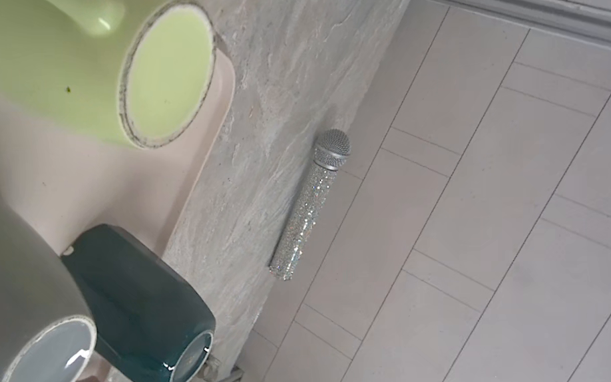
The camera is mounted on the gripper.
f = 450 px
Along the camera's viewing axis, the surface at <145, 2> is 5.9 in out.
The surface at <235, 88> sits 16.7 in from the camera.
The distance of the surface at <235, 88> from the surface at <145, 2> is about 10.9 in.
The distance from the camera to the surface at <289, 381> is 33.2 in.
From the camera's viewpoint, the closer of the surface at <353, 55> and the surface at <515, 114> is the surface at <353, 55>.
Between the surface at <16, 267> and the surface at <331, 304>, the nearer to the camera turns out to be the surface at <16, 267>.
